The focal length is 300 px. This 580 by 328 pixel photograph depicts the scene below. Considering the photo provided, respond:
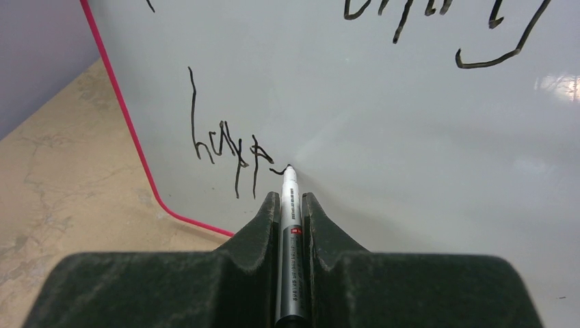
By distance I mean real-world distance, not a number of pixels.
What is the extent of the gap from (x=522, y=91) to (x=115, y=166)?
0.413m

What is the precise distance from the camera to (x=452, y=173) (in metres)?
0.164

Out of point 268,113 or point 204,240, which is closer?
point 268,113

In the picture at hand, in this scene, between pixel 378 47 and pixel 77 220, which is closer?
pixel 378 47

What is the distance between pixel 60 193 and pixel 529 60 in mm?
459

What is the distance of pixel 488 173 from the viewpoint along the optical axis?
156mm

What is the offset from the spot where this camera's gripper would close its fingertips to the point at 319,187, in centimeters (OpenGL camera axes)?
(1.9, 1.3, -5.9)

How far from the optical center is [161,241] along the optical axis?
0.305m

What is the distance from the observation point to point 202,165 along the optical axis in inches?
9.54

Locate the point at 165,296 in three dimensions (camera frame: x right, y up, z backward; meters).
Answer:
(-0.014, -0.014, -0.032)

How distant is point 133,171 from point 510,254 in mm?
386

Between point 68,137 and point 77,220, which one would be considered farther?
point 68,137

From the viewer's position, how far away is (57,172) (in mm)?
381

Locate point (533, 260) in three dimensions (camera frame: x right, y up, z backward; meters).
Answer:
(0.142, -0.055, -0.175)

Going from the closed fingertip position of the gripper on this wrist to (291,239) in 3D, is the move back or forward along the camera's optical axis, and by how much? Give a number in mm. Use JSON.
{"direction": "back", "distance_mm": 50}

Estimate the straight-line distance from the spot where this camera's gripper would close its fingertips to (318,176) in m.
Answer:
0.060

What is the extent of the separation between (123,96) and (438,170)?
0.233 meters

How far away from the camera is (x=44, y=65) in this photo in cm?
48.4

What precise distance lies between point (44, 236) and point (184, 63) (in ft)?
0.933

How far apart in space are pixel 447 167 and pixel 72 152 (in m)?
0.455

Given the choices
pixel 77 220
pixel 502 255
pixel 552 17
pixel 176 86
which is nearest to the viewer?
pixel 552 17

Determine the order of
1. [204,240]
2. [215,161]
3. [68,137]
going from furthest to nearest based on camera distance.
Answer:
[68,137], [204,240], [215,161]

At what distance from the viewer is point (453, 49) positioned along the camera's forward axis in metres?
0.131

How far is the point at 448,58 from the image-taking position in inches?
5.28

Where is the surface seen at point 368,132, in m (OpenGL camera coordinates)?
(0.042, 0.021, -0.170)

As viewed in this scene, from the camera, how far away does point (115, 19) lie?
193 millimetres

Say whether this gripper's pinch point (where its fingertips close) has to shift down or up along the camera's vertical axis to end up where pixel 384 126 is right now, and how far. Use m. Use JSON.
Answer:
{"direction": "up", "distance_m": 0.049}
